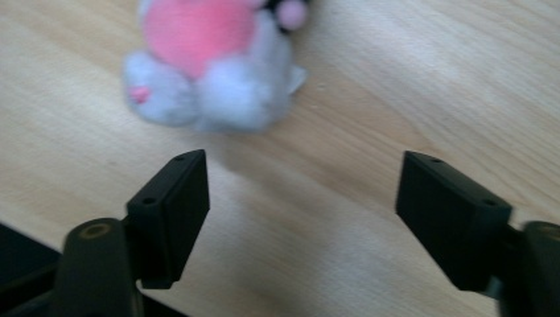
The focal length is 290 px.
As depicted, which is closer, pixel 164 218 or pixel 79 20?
pixel 164 218

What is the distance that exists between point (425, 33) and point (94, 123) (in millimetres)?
154

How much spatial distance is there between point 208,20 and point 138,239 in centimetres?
5.7

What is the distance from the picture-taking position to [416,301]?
0.14m

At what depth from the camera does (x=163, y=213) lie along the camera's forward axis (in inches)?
2.61

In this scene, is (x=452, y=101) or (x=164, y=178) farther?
(x=452, y=101)

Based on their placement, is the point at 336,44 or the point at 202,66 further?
the point at 336,44

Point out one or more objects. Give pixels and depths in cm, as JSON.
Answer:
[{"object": "plush toy", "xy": [211, 60], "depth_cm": 7.6}]

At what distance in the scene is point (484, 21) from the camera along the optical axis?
0.12 m

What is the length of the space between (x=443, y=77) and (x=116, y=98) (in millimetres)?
146

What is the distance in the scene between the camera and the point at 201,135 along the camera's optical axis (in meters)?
0.13

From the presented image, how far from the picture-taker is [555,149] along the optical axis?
5.10 inches

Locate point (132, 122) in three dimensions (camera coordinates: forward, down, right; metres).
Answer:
(0.131, -0.017, -0.067)

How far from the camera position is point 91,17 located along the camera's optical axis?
12.5 centimetres

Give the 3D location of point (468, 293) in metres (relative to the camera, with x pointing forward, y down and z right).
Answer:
(0.141, 0.067, 0.093)

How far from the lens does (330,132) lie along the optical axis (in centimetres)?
13.0

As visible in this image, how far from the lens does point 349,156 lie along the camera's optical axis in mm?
132

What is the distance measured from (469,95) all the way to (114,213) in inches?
6.81
